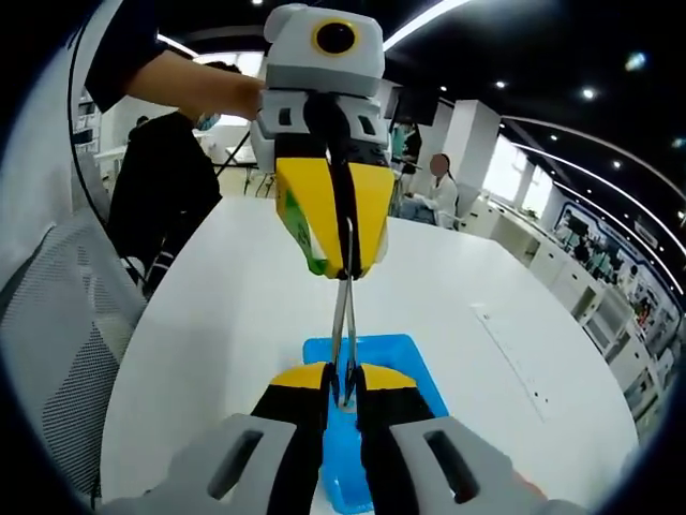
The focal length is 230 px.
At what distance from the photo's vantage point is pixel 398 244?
0.587m

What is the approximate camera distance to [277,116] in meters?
0.105

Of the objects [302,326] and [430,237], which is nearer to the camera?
[302,326]

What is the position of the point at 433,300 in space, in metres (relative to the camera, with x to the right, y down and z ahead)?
(0.168, 0.073, 0.403)

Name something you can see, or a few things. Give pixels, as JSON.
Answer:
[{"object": "tweezers", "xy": [343, 311]}]

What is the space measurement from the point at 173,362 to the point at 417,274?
464 mm

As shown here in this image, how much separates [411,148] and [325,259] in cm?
271.6

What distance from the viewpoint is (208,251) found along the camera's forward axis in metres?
0.361

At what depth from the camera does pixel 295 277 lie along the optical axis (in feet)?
1.208

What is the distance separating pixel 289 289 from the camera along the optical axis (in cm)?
34.0

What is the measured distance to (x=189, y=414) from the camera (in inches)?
5.53

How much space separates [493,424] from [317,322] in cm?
28.8

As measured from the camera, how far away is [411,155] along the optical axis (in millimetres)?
2338

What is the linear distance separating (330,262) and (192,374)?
21.6cm

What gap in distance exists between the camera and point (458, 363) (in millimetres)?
281

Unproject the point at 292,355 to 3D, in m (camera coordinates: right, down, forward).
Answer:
(-0.061, 0.108, 0.243)

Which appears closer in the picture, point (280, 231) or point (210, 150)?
point (280, 231)

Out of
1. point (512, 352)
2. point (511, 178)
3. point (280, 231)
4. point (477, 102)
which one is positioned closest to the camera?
point (512, 352)
